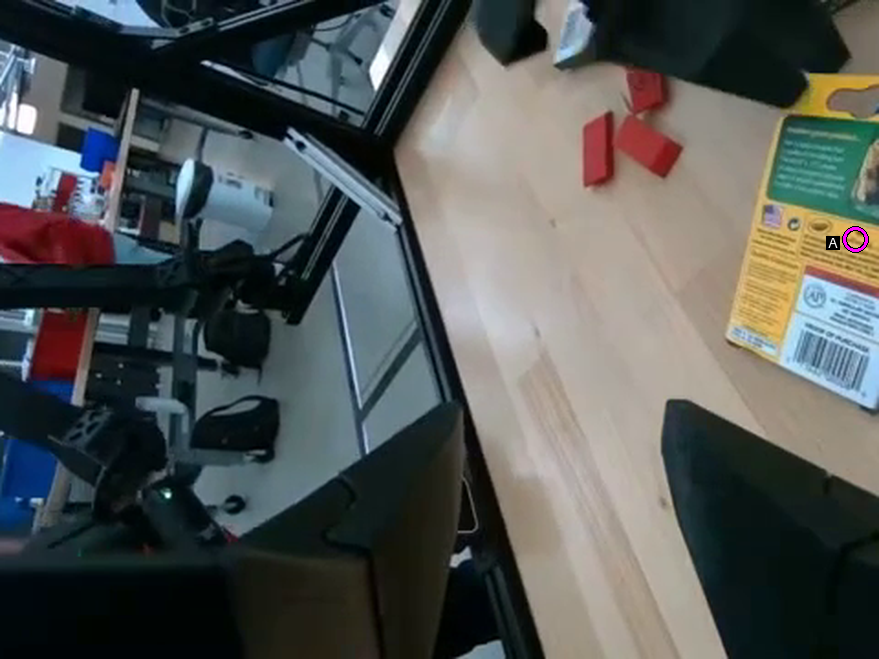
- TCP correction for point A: Right 115mm, then up 9mm
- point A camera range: 217mm
